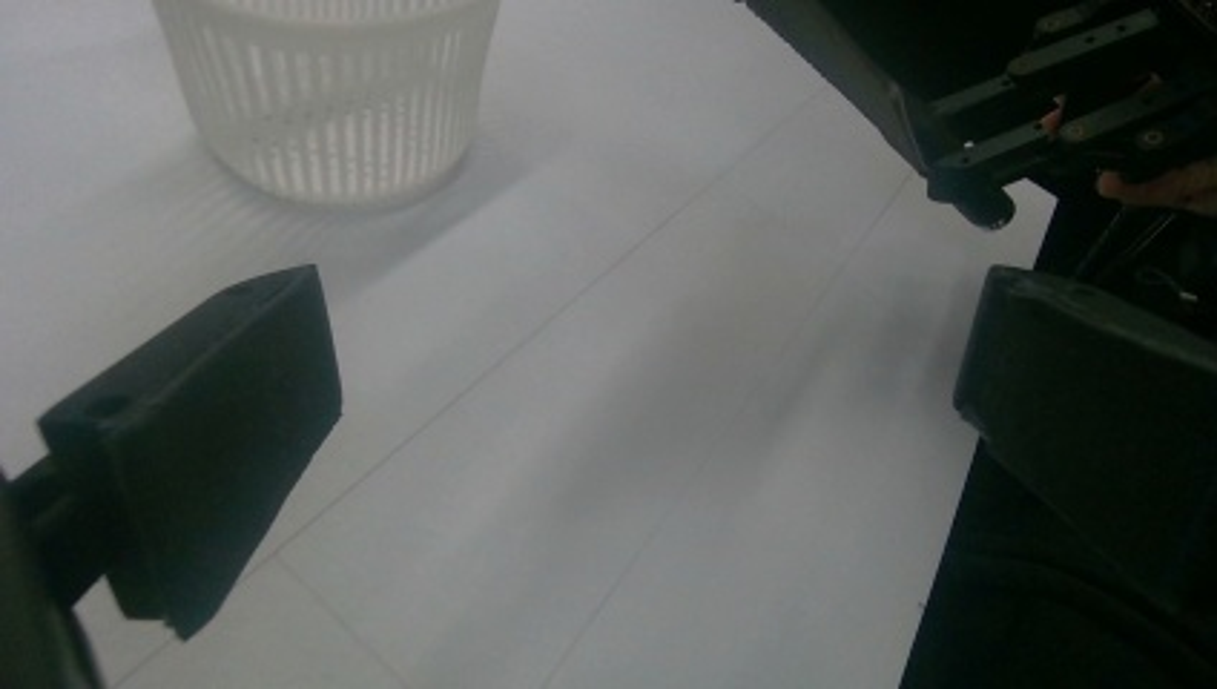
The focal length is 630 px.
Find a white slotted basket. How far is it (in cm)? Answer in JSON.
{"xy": [331, 84], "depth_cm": 22.0}
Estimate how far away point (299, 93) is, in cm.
22.0
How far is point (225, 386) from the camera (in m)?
0.065
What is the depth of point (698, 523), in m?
0.249
